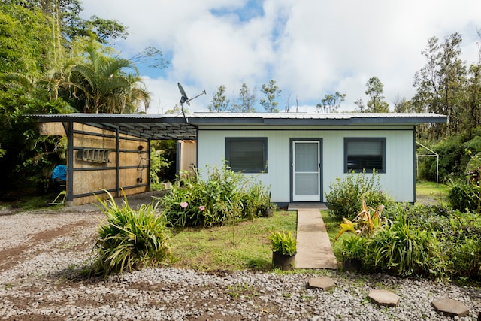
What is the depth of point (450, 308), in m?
2.471
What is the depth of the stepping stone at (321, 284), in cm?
293.2
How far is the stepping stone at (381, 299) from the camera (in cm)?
263.3
